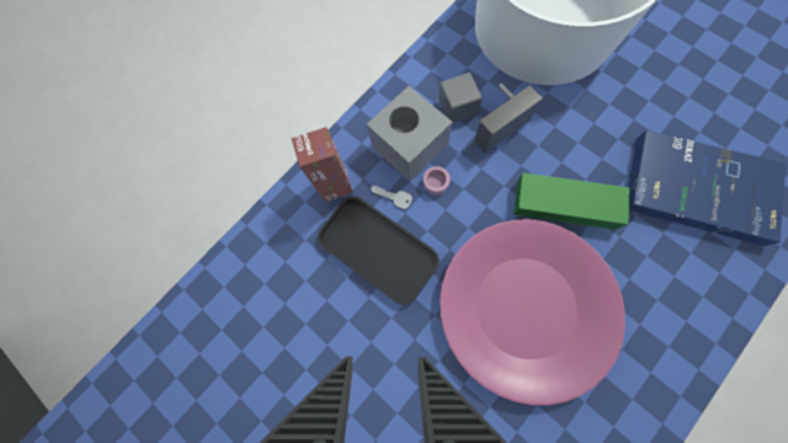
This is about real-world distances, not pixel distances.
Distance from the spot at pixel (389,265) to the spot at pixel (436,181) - 11.8 cm
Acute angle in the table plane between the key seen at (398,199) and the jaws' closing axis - 23°
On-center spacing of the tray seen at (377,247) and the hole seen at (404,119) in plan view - 14.4 cm
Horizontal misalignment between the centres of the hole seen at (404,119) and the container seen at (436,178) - 6.8 cm
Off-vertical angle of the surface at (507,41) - 4°
